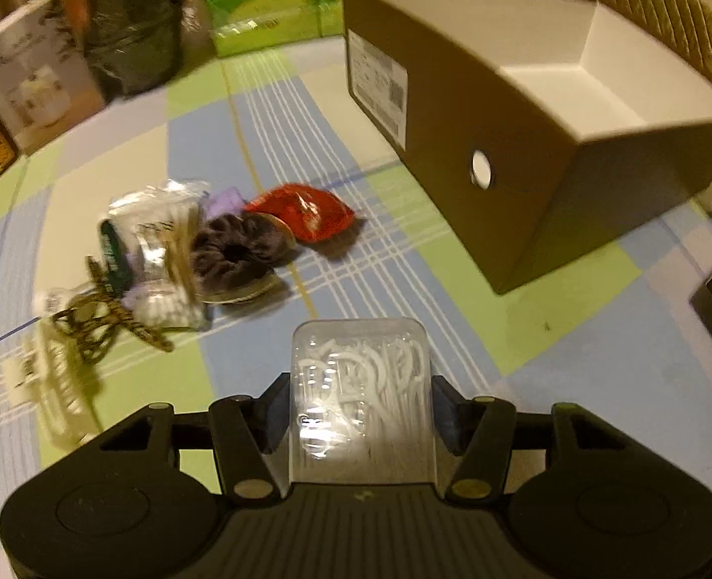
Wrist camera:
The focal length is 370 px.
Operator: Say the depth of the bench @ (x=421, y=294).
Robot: Somewhere near 20.8cm.
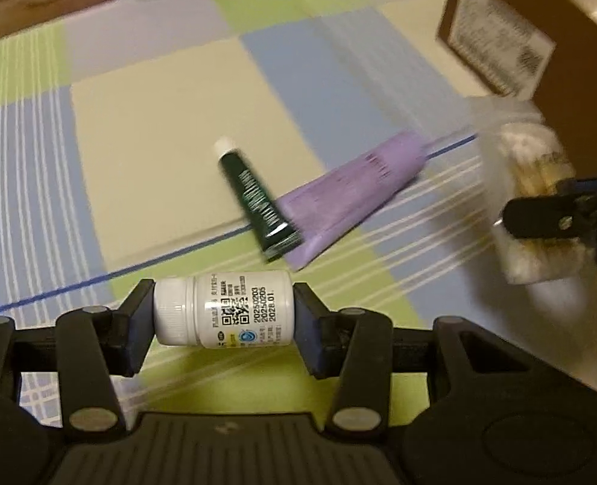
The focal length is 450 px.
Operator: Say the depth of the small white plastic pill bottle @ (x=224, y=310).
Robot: Somewhere near 13.7cm.
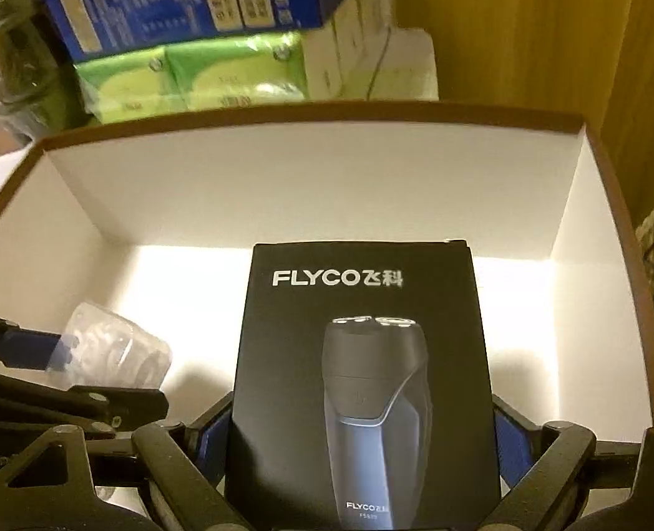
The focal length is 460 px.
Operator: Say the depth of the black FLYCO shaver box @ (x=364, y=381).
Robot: Somewhere near 11.1cm.
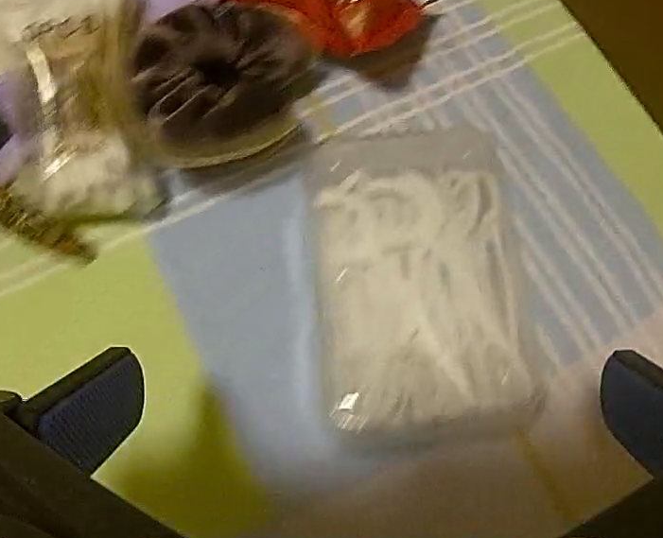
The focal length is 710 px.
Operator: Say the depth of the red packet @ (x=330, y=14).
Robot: Somewhere near 21.3cm.
